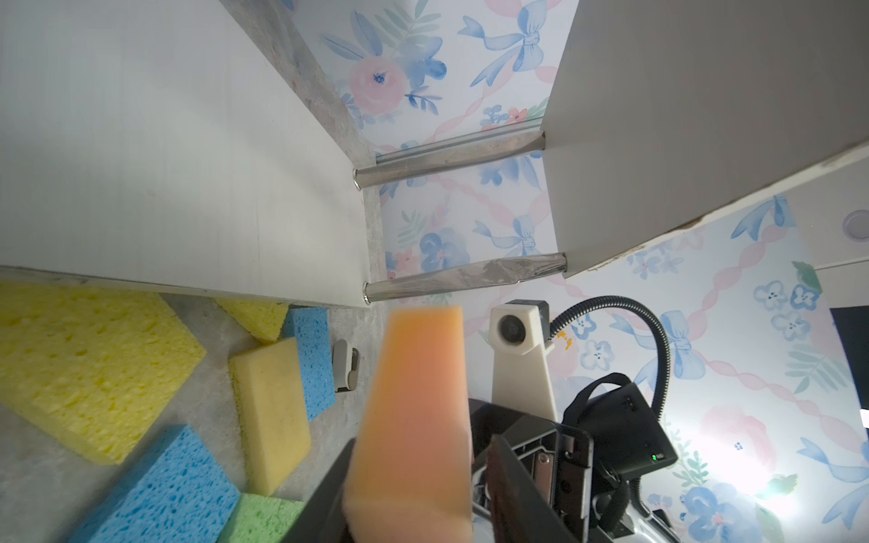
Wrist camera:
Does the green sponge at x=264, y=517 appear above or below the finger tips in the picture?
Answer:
In the picture, the green sponge at x=264, y=517 is below the finger tips.
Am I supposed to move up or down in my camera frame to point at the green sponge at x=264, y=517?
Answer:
In the camera picture, the jaws need to travel toward the green sponge at x=264, y=517 by going down.
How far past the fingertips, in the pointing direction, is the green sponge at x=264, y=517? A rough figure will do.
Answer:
The gripper's remaining advance to be level with the green sponge at x=264, y=517 is 3 in.
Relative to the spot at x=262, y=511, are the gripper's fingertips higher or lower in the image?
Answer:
In the image, the gripper's fingertips appear higher than the spot at x=262, y=511.
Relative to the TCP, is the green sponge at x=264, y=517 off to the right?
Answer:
No.
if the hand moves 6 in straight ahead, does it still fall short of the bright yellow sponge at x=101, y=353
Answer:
No.
